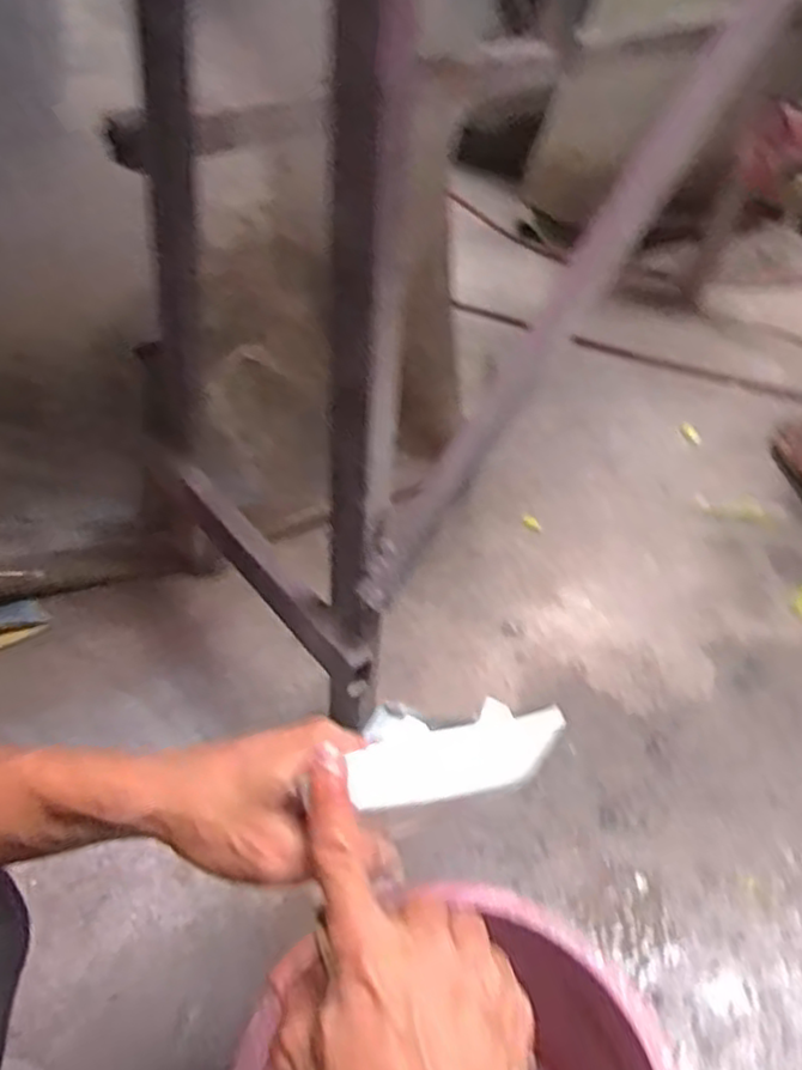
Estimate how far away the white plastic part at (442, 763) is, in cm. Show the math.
Edges: (345, 762), (565, 727)
Physical size ~ 10.3 cm
Size in pixels = sqrt((565 - 345)**2 + (762 - 727)**2) = 223 px
Focal length ~ 820 px
Depth = focal length * physical size / size in pixels = 820 * 10.3 / 223 = 37.9 cm
